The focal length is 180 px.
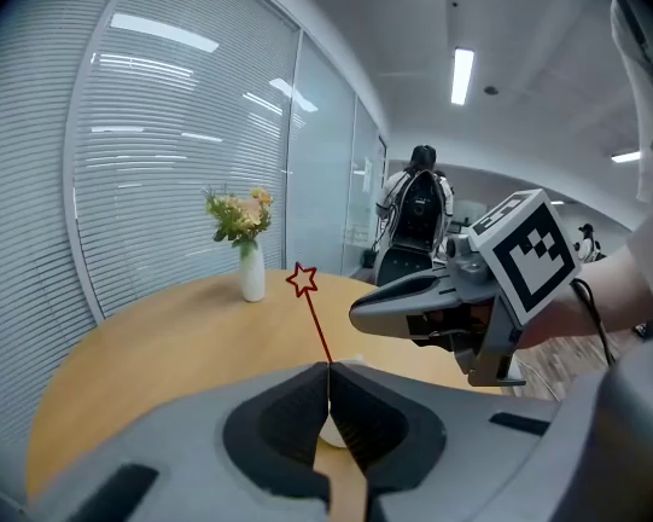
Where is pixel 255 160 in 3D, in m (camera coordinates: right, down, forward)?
(-0.381, -0.548, 0.888)

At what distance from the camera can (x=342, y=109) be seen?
4.970 feet

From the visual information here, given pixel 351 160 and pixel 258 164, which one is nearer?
pixel 258 164

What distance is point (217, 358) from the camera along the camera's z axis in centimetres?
30.3

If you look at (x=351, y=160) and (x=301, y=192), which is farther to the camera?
(x=351, y=160)

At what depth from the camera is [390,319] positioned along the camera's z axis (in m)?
0.14

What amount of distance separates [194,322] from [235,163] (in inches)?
29.96

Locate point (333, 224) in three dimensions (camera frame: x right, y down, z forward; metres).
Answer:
(0.074, -0.377, 1.843)

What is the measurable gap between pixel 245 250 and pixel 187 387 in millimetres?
322

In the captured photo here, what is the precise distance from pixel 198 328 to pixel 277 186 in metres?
0.94

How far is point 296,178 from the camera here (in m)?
1.20

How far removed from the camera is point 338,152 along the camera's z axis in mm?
1638

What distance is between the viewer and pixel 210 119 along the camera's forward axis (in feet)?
2.01

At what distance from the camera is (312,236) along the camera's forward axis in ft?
5.00

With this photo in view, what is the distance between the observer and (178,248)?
63.6cm

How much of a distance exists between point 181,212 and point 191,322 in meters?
0.49
